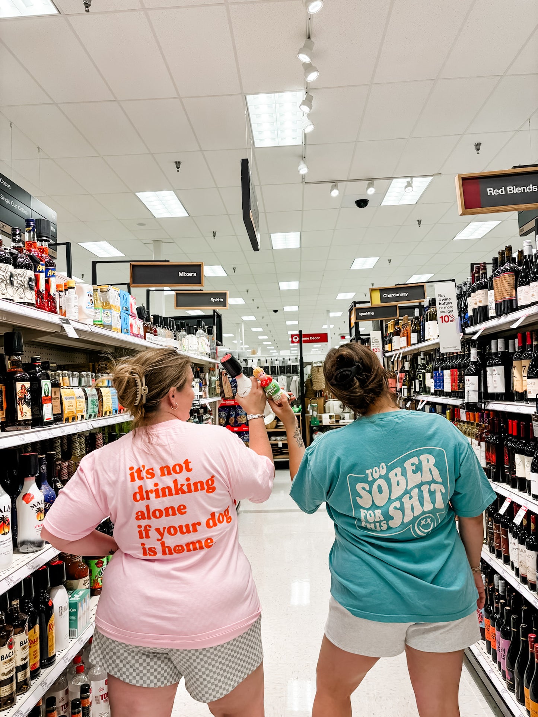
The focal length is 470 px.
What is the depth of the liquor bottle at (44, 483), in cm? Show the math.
Opposite edges: (38, 455), (51, 505)
True size ≈ 21.7 cm
Apparent size = √((51 − 38)² + (505 − 455)²) = 52 px
Distance from the camera = focal length × true size / apparent size = 470 × 21.7 / 52 = 196.1 cm
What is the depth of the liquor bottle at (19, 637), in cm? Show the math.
Opposite edges: (14, 586), (22, 693)
True size ≈ 37.4 cm
Apparent size = √((22 − 14)² + (693 − 586)²) = 107 px
Distance from the camera = focal length × true size / apparent size = 470 × 37.4 / 107 = 164.3 cm
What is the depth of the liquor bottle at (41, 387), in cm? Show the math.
Opposite edges: (38, 355), (43, 426)
True size ≈ 28.4 cm
Apparent size = √((43 − 38)² + (426 − 355)²) = 71 px
Distance from the camera = focal length × true size / apparent size = 470 × 28.4 / 71 = 188.0 cm
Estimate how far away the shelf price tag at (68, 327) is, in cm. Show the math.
Opposite edges: (62, 317), (74, 338)
True size ≈ 10.4 cm
Apparent size = √((74 − 62)² + (338 − 317)²) = 24 px
Distance from the camera = focal length × true size / apparent size = 470 × 10.4 / 24 = 203.7 cm
